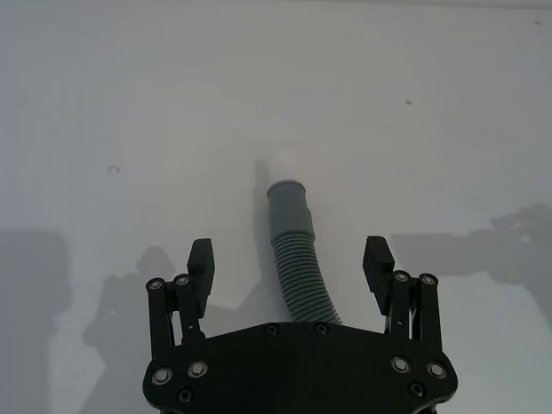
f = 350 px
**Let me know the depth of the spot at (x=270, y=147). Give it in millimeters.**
273 mm

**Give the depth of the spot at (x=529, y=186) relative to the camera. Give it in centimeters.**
27.1 cm

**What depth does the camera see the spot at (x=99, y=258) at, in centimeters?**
21.9 cm

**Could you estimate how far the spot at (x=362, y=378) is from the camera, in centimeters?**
10.6 cm

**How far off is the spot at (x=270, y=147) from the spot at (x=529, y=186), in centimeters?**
20.5 cm

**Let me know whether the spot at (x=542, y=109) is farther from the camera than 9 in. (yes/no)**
Yes

